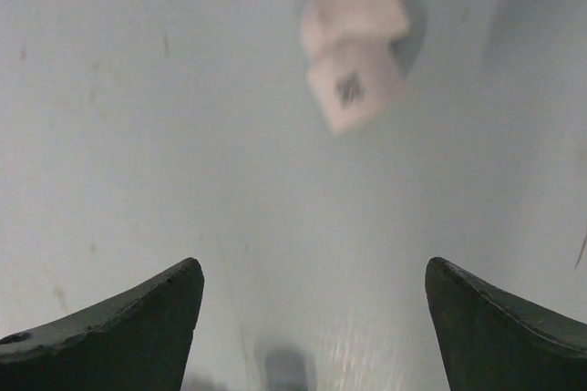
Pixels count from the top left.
(1) the white fitting located at 355,73, width
[A] 63 mm [B] 35 mm
Solution: B
(2) Where along the depth axis is the white fitting located at 355,73, counting from the camera?
[A] 312 mm [B] 157 mm
Solution: B
